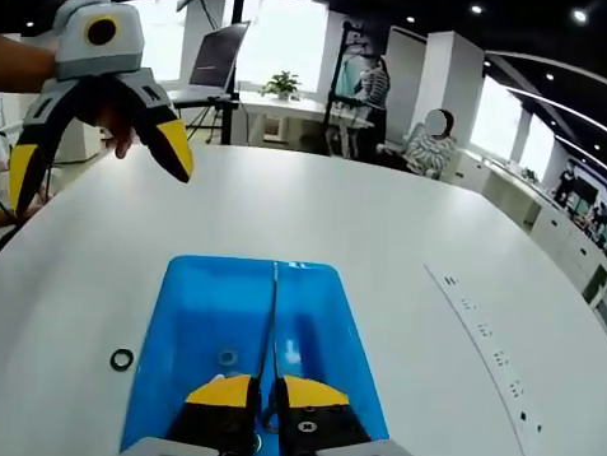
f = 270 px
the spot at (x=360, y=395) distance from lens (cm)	12.4
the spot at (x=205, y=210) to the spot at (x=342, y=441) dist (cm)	33.2
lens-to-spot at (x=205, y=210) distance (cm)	34.4
